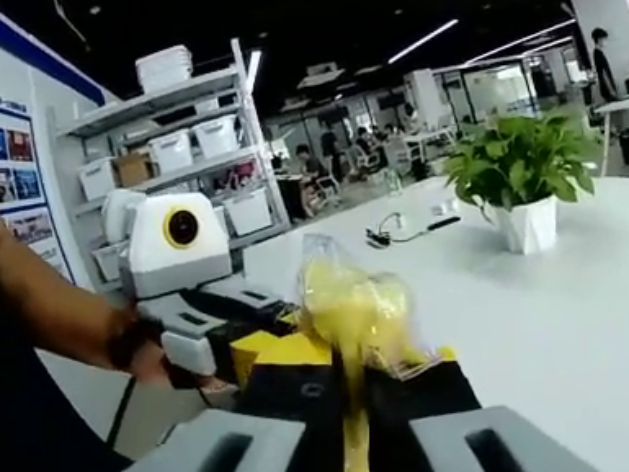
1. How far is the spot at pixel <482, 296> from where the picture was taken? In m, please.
0.63 m
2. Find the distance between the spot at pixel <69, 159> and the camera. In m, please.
2.16 m
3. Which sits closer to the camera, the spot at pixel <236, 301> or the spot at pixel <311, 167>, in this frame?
The spot at pixel <236, 301>
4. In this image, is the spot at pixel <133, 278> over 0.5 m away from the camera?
No
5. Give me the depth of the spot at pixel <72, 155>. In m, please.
2.21 m
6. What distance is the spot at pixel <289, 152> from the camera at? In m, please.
5.52 m
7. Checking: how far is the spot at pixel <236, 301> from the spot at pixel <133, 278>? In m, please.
0.07 m
